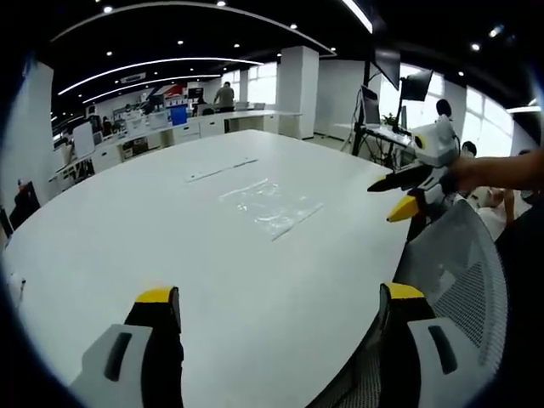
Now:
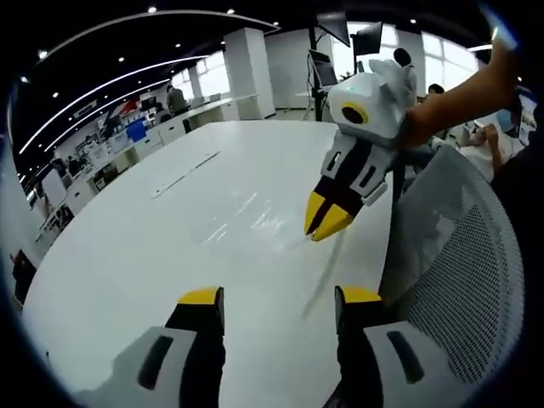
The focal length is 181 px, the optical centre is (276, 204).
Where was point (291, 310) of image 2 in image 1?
[300, 313]
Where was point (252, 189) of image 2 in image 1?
[285, 201]
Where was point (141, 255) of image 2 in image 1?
[163, 228]
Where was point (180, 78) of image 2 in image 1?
[230, 78]
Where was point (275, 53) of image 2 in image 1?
[326, 79]
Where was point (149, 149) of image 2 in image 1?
[185, 136]
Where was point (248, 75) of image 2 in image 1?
[296, 93]
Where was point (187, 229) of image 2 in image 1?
[216, 219]
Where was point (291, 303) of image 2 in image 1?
[300, 306]
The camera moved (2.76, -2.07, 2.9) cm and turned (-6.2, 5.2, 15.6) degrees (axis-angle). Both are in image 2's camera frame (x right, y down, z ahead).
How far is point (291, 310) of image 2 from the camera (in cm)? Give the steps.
In image 1: (300, 313)
Lens distortion: too large to triangulate
Depth by eye ≈ 19.7 cm
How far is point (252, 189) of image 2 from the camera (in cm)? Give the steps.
In image 1: (285, 201)
Lens distortion: small
Corrected for the turn = (285, 201) rotated by (6.2, -5.2, -15.6) degrees = (265, 181)
Disparity in x = 265 − 252 = 13 px
Pixels from centre = 265 − 276 = -11 px
Depth = (focal length × move right − pixels from centre × move ahead) / disparity = (181 × 2.76 − (-11) × 2.9) / 13 = (499.56 − (-31.9)) / 13 = 531.46 / 13 = 40.9 cm
